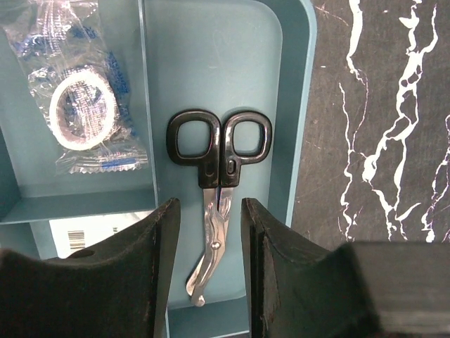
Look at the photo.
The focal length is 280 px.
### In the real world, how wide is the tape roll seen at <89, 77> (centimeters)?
roughly 3.4cm

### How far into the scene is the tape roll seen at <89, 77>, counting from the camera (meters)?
roughly 0.130m

